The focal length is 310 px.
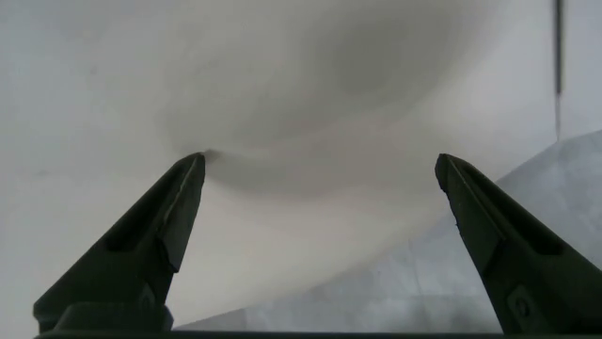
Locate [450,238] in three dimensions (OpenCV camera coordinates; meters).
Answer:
(0.300, 0.142, 0.613)

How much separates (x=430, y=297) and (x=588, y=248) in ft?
0.885

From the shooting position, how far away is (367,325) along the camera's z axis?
0.702 meters

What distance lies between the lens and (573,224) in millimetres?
488

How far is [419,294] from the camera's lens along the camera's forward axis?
2.076ft

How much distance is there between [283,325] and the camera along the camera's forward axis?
2.846ft

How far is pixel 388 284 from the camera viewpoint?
26.70 inches

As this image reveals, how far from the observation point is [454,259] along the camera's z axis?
60.0cm

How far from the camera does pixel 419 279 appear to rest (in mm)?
636

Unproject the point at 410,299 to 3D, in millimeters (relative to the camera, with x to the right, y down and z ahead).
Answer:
(232, 277, 642)

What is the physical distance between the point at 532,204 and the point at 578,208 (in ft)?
0.195

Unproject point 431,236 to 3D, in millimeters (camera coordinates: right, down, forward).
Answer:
(276, 145, 645)

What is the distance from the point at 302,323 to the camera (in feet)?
2.696

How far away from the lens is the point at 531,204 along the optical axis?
531 mm
